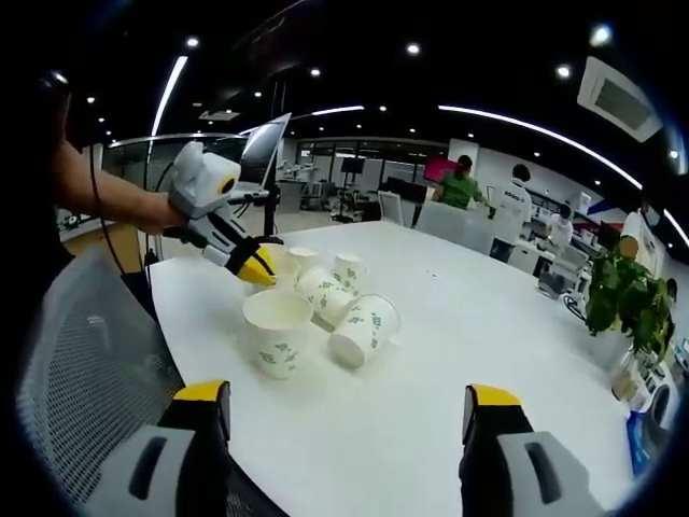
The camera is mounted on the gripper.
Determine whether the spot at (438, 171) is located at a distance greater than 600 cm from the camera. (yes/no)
no
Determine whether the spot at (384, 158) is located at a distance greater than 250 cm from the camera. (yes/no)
yes
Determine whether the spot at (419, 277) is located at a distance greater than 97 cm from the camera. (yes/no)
no
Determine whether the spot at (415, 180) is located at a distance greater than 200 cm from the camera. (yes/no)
yes
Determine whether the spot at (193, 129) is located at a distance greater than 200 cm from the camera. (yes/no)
yes
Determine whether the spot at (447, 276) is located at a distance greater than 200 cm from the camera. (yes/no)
no
